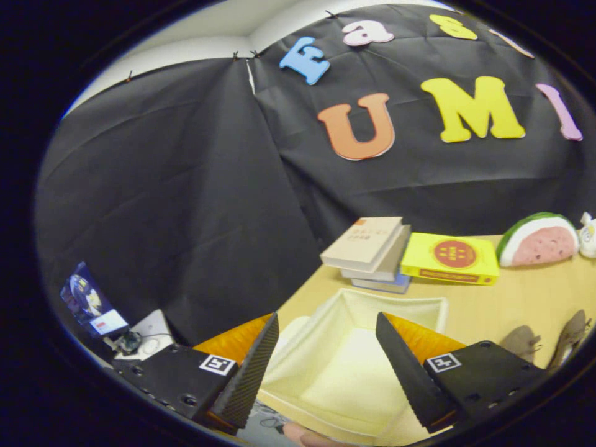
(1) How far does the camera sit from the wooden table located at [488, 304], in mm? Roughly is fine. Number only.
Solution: 251
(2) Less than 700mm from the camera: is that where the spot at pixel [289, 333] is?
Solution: yes
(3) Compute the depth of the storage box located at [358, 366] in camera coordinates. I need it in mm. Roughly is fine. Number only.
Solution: 263
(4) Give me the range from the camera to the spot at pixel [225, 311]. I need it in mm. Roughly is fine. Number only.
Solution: 832
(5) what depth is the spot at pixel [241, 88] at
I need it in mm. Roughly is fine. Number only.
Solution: 928
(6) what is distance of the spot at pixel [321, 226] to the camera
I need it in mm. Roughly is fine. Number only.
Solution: 1090
